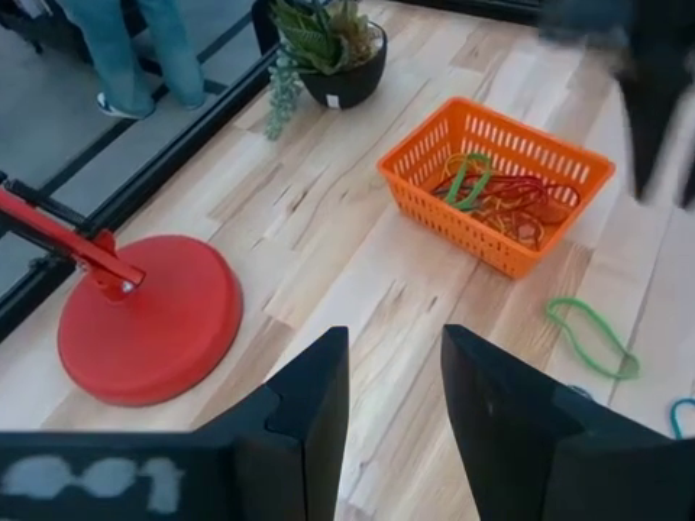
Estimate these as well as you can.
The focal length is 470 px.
Measured from the fingertips, the small potted plant near <332, 42> is 413mm away.
Measured from the fingertips, the orange bin near <464, 129> is 365mm away.
